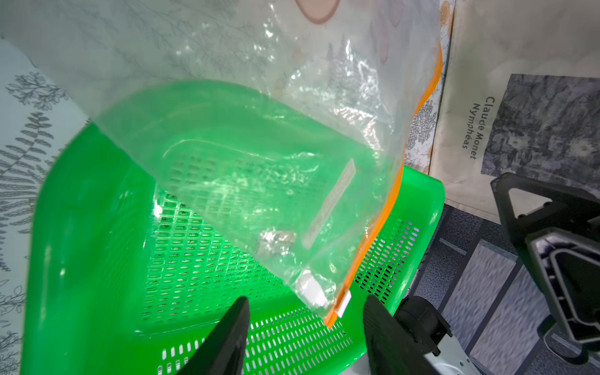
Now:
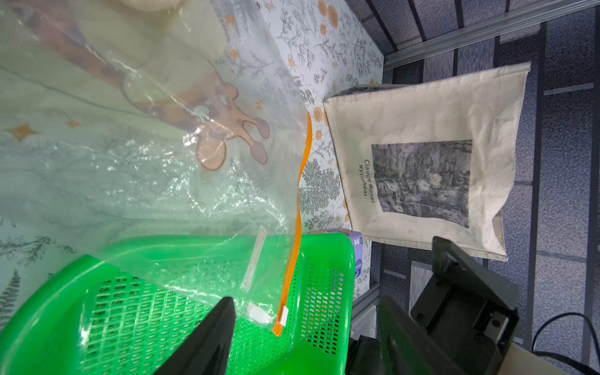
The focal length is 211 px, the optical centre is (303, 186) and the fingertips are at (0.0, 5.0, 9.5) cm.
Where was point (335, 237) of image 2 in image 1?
[428, 181]
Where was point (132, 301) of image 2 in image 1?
[205, 187]
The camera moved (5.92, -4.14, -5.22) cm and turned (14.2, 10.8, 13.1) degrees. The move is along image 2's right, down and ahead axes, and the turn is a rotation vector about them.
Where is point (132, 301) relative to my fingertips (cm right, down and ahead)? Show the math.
Match in image 1: (205, 187)
Lens distortion: small, but non-square pixels can throw off triangulation
Estimated depth ≈ 21.5 cm
Right of the camera ≈ -17.4 cm
Down from the camera ≈ 11.1 cm
From the fingertips = (right, down, depth) - fingertips = (-17.4, 11.1, 21.5) - (0.0, 5.0, 9.5) = (-17.4, 6.1, 12.0) cm
Between the fingers? no
